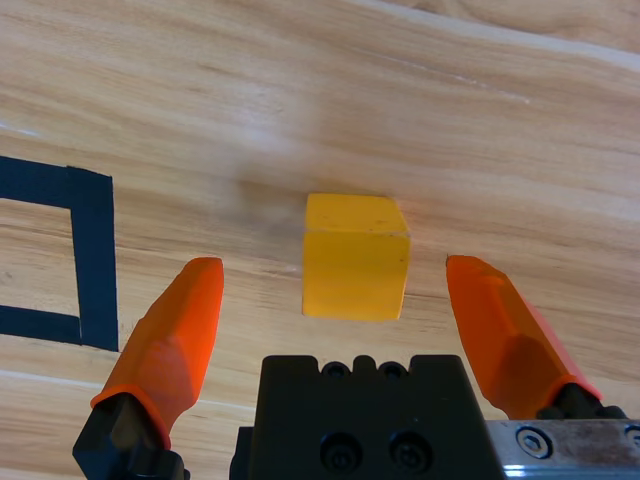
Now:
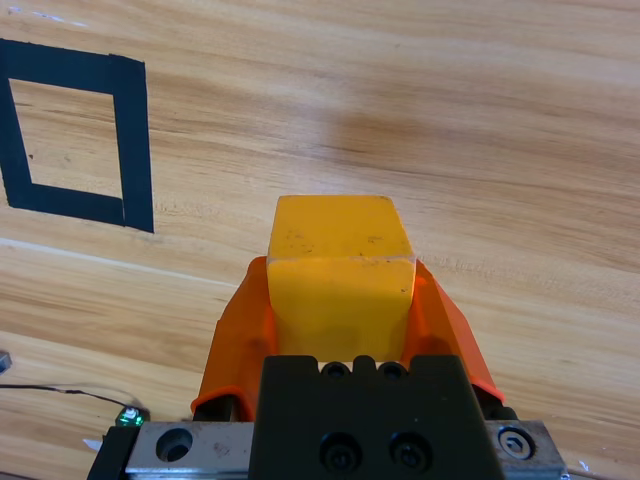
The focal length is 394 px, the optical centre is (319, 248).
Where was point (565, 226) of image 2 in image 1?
[565, 342]
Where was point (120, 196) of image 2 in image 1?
[77, 314]
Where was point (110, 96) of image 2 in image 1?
[67, 210]
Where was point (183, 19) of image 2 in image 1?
[161, 134]
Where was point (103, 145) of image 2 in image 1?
[56, 261]
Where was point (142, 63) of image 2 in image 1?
[109, 178]
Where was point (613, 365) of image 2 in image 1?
hidden
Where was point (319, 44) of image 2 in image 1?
[321, 168]
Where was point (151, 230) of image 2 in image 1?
[115, 349]
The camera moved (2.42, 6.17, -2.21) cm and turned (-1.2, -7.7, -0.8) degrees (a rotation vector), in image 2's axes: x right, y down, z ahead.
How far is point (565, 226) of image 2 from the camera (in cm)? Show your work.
Same point in image 1: (565, 342)
Lens distortion: small
With the camera's turn undone = (565, 342) rotated by (1.2, 7.7, 0.8) degrees = (643, 347)
Shift in y = 347 - 226 = 121 px
Pixels from centre = 347 - 248 = 99 px
Depth = (focal length * move down - pixels from centre * move ahead) / shift = (394 * 6.17 - 99 * (-2.21)) / 121 = (2430.98 - (-218.79)) / 121 = 2649.77 / 121 = 21.9 cm
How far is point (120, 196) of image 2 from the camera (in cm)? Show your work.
Same point in image 1: (77, 314)
Lens distortion: small
With the camera's turn undone = (77, 314) rotated by (1.2, 7.7, 0.8) degrees = (145, 299)
Shift in y = 299 - 196 = 103 px
Pixels from centre = 299 - 248 = 51 px
Depth = (focal length * move down - pixels from centre * move ahead) / shift = (394 * 6.17 - 51 * (-2.21)) / 103 = (2430.98 - (-112.71)) / 103 = 2543.69 / 103 = 24.7 cm
